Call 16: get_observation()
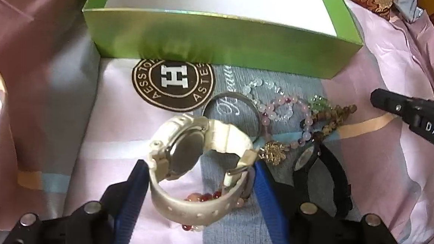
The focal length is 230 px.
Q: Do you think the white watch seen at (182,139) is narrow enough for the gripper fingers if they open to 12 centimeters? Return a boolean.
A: true
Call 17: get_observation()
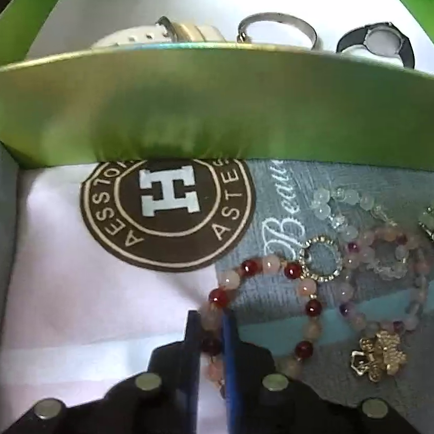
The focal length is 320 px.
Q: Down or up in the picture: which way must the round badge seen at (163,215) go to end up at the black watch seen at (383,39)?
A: up
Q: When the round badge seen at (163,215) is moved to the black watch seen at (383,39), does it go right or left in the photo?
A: right
